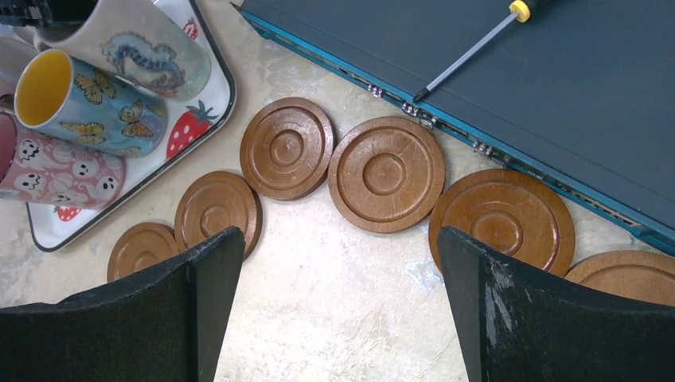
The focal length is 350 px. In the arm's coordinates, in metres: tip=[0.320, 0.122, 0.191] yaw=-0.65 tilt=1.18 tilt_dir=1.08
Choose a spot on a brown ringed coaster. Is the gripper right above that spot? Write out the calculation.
Brown ringed coaster: pixel (286, 141)
Where the gripper would land: (412, 260)
Offset right in the picture ~ -0.122 m
Offset up in the picture ~ 0.124 m
Picture right, in the arm's axes = (cos(yaw), sin(yaw)) = (cos(-0.65), sin(-0.65)) = (0.796, -0.605)
Picture up, in the arm's axes = (-sin(yaw), cos(yaw)) = (0.605, 0.796)
Move = offset right * picture right + offset up * picture up = -0.122 * (0.796, -0.605) + 0.124 * (0.605, 0.796) = (-0.022, 0.173) m
New position = tip + move = (0.320, 0.122) + (-0.022, 0.173) = (0.298, 0.295) m
Length of the move = sqrt((-0.022)**2 + 0.173**2) = 0.174 m
Lined up (within 0.02 m)? 0.174 >= 0.02, so no
